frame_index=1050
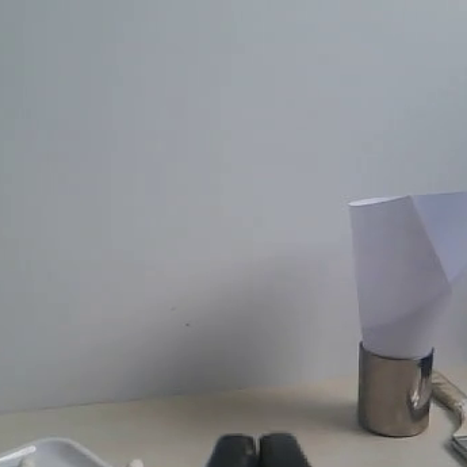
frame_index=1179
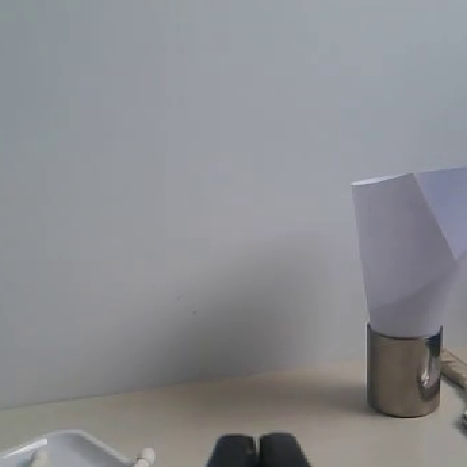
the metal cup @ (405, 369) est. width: 6.7cm
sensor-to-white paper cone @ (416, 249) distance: 54.0cm
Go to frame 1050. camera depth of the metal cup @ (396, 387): 60.9cm
